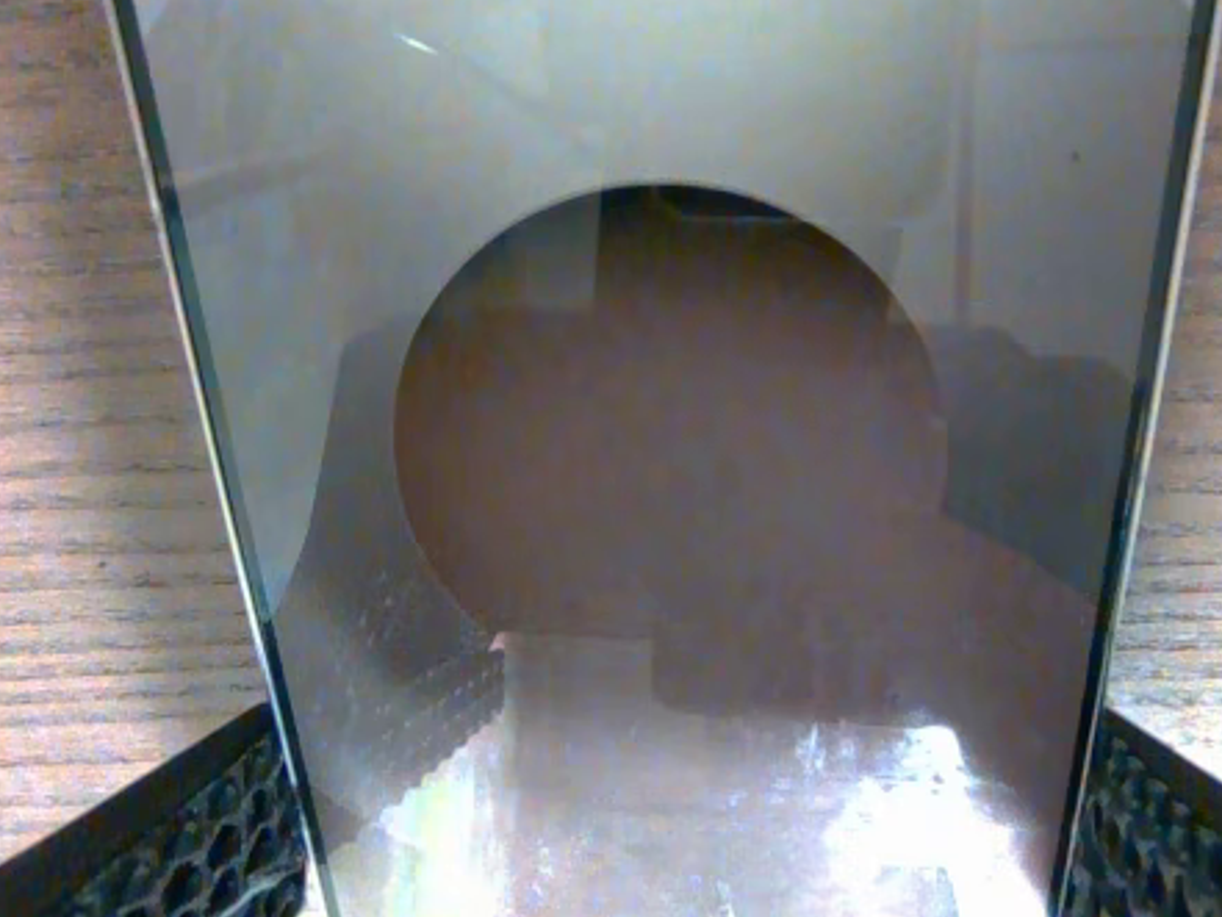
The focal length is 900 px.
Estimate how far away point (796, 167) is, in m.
0.073
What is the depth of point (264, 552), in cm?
8.4
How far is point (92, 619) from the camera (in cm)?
9.2
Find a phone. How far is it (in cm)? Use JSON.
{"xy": [671, 234], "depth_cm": 7.5}
